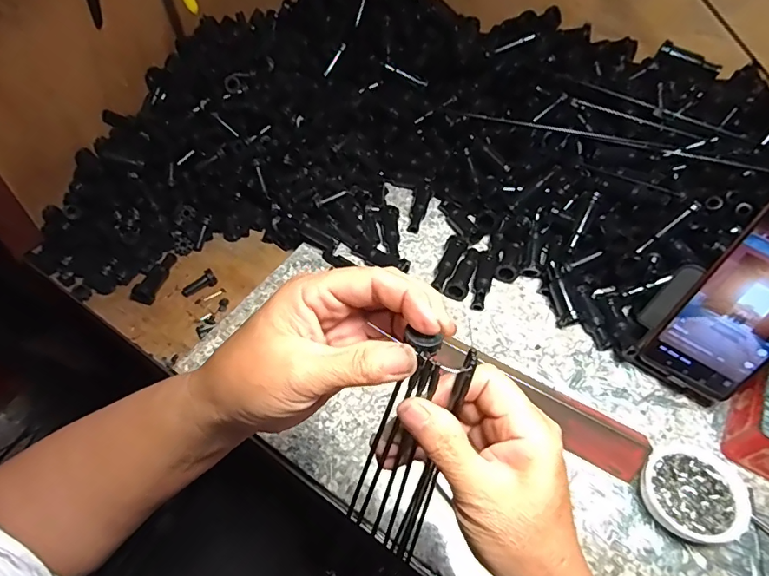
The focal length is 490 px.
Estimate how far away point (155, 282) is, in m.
0.537
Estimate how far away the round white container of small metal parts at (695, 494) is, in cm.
39.0
